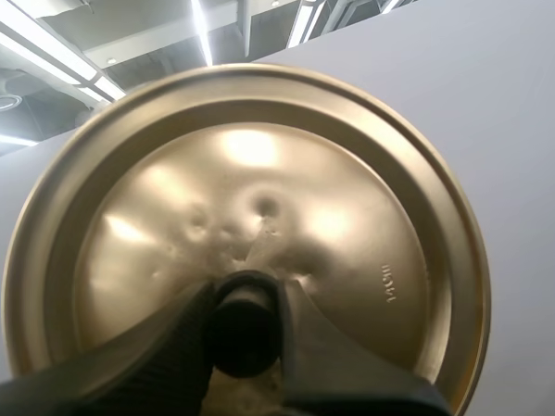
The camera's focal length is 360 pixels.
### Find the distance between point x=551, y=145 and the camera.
~420 mm

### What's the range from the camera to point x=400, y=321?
~148 mm

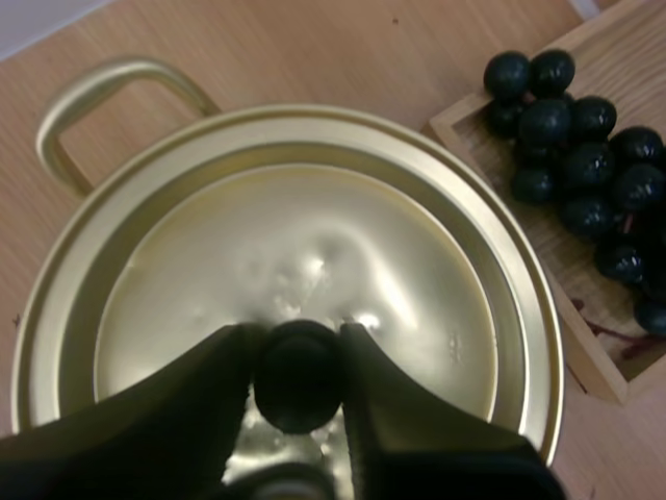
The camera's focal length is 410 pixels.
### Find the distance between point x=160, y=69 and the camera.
~119 mm

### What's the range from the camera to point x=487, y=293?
~139 mm

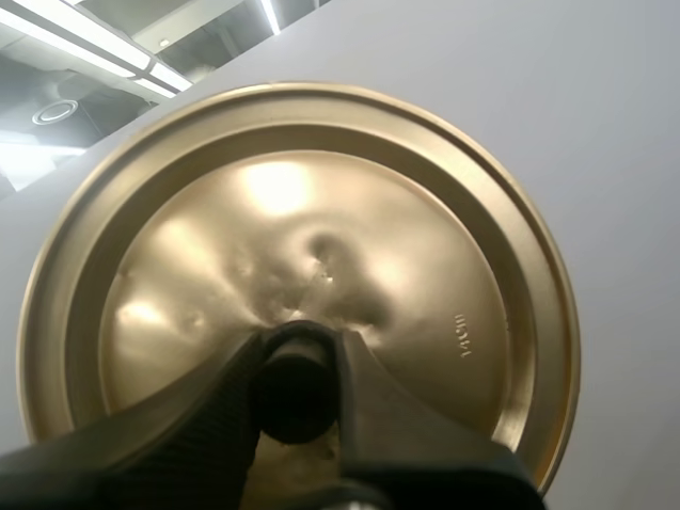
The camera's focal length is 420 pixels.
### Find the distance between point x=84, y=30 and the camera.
~1940 mm

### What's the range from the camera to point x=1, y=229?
~472 mm

